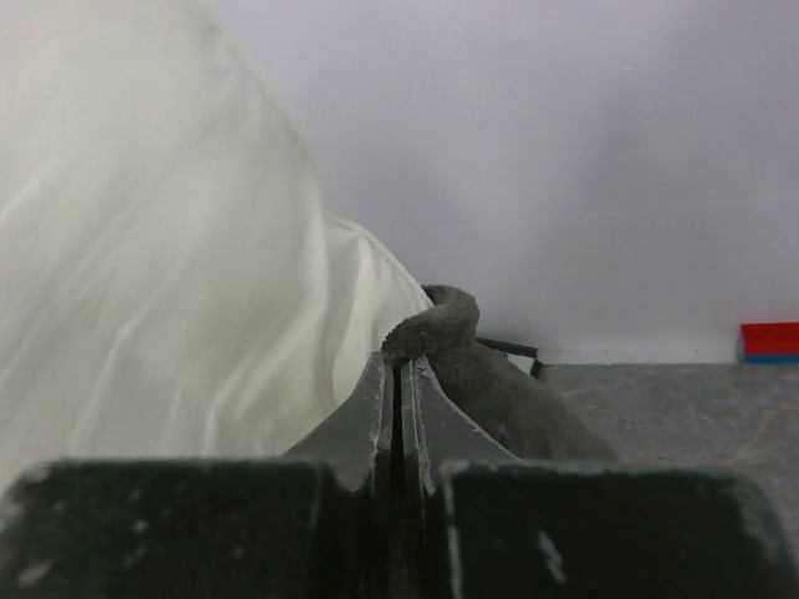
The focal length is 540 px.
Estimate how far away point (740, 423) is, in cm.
60.7
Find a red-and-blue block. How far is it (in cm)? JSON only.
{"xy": [774, 341], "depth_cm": 62.0}
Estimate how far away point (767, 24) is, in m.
0.394
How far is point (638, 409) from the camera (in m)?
0.657
